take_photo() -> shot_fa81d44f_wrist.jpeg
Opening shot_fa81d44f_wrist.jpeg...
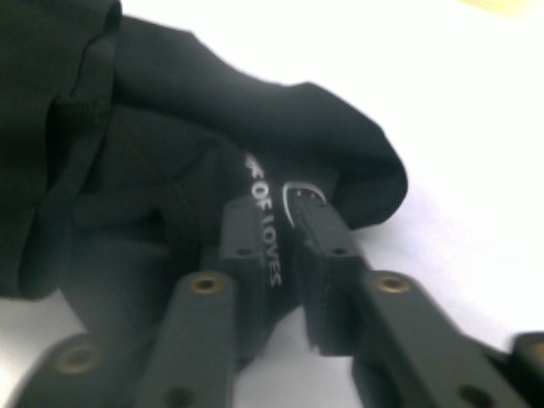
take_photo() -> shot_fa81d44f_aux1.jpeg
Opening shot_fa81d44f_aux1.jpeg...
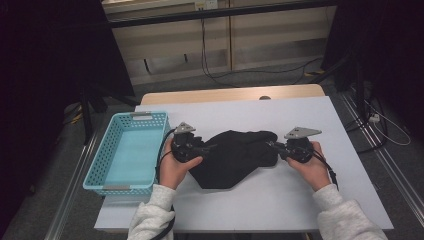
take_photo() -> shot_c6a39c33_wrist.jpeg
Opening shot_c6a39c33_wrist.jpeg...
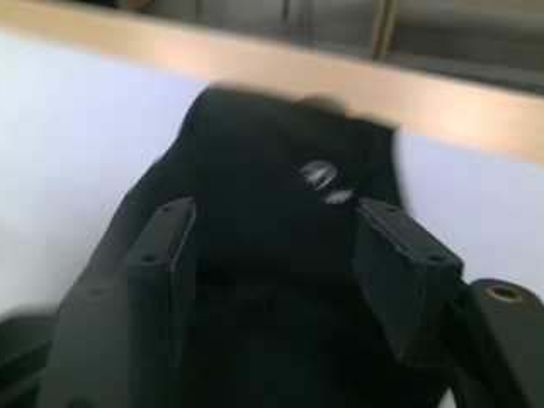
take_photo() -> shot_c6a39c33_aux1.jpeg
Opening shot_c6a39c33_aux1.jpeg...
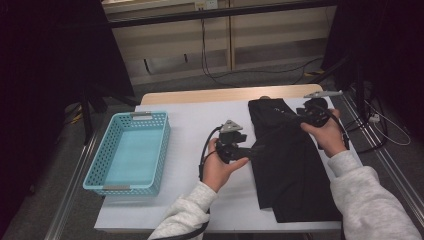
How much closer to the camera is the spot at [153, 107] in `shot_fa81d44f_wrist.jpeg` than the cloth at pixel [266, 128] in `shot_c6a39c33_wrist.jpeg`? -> 138 millimetres
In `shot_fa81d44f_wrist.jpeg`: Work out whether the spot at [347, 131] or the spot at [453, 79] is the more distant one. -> the spot at [453, 79]
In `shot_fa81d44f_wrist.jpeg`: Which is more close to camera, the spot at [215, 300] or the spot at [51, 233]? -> the spot at [215, 300]
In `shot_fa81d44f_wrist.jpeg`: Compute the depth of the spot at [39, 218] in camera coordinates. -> 105 millimetres
